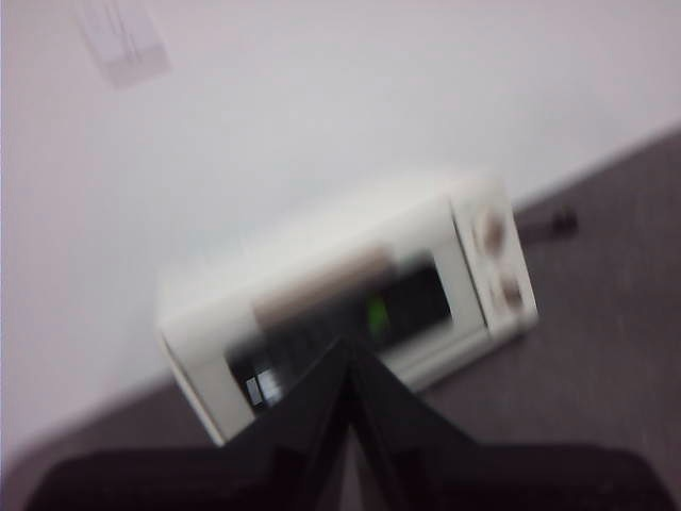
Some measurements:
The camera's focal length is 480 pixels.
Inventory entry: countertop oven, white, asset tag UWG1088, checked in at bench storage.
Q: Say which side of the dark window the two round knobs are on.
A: The two round knobs are to the right of the dark window.
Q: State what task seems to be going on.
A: Possibly reaching toward a small oven
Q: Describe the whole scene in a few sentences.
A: A white appliance that looks like a small or toy oven, with a dark window, a tan handle and two brownish knobs, sits on a dark grey surface in front of a white wall. The view is tilted and blurry, and dark gripper fingers reach in from the bottom edge. A small green patch shows in the appliance's window.
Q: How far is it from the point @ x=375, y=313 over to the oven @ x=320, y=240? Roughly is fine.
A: 0.09 metres
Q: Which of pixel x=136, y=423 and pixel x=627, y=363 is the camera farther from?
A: Pixel x=136, y=423
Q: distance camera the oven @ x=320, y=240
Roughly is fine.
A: 0.48 metres
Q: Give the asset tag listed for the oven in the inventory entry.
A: The oven's asset tag is UWG1088.
